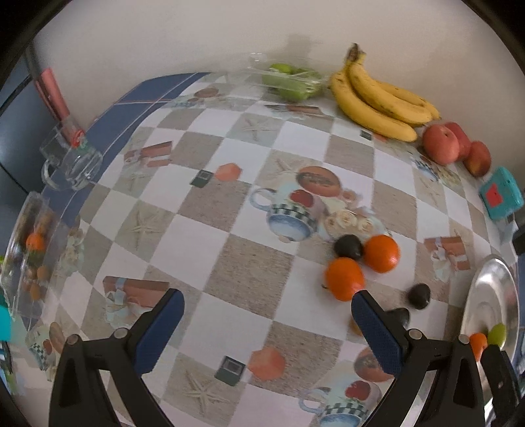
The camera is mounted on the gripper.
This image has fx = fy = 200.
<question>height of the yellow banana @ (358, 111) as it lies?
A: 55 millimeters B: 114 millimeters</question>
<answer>A</answer>
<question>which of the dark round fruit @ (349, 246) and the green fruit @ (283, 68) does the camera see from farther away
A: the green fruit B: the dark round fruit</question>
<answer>A</answer>
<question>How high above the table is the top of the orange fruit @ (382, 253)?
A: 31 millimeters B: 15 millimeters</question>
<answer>A</answer>
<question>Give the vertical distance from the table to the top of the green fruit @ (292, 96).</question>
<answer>21 millimeters.</answer>
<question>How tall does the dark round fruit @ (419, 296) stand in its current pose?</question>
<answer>17 millimeters.</answer>
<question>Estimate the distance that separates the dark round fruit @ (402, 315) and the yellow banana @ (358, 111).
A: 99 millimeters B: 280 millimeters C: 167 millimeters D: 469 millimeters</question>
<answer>B</answer>
